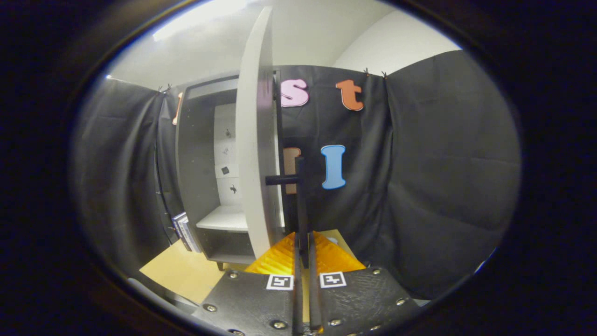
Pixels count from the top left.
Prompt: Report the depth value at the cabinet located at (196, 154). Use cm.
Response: About 50.8 cm from the camera.

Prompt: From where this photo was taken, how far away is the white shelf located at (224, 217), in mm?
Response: I'd estimate 543 mm.

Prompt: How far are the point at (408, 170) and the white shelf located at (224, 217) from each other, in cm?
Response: Somewhere around 100.2 cm.

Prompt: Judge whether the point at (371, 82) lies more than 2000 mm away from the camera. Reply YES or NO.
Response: NO

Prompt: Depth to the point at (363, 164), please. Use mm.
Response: 881 mm from the camera.

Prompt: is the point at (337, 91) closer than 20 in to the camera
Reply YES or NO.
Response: NO

